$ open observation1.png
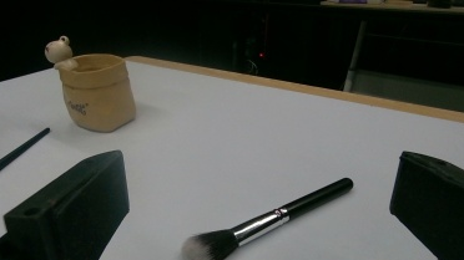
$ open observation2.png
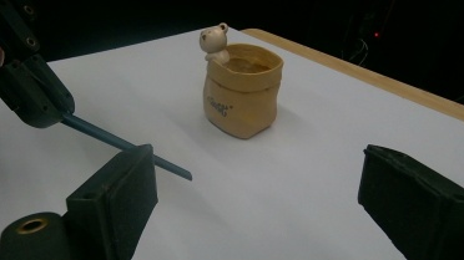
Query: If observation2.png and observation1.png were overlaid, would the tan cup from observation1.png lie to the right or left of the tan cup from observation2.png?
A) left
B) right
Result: A) left
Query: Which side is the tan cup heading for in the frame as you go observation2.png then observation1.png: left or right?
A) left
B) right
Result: A) left
